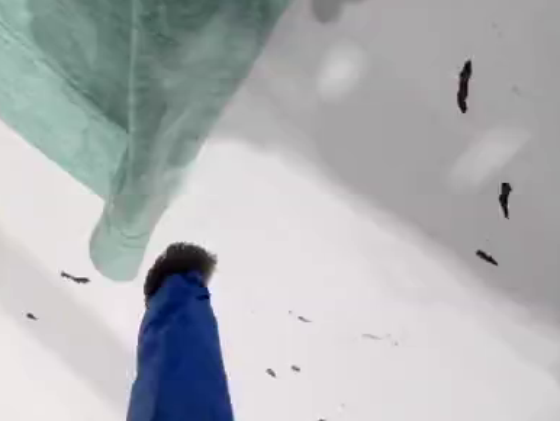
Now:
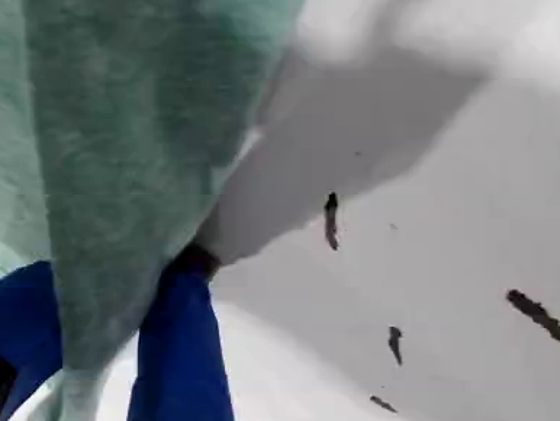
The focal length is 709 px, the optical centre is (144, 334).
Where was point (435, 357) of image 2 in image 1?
[539, 214]
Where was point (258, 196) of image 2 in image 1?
[400, 60]
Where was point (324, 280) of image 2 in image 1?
[448, 140]
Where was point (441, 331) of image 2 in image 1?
[547, 187]
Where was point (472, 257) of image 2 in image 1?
out of view
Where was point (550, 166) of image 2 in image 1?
out of view
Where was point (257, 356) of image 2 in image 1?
[375, 218]
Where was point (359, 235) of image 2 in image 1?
[485, 96]
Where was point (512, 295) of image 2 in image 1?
out of view
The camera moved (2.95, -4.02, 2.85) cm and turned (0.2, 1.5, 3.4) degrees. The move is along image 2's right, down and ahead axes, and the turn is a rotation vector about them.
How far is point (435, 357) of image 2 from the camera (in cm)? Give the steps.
Match in image 1: (539, 214)
Lens distortion: too large to triangulate
Depth ≈ 15.5 cm
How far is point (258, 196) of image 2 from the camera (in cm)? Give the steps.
Match in image 1: (400, 60)
Lens distortion: small
With the camera's turn undone = (400, 60) rotated by (-0.2, -1.5, -3.4) degrees = (363, 51)
Disparity in y = 51 − 196 = -145 px
Pixels from centre = 51 − 334 = -283 px
Depth = (focal length × move down − pixels from centre × move ahead) ÷ disparity = (709 × (-4.02) − (-283) × 2.85) ÷ (-145) = (-2850.18 − (-806.55)) ÷ (-145) = -2043.63 ÷ (-145) = 14.1 cm
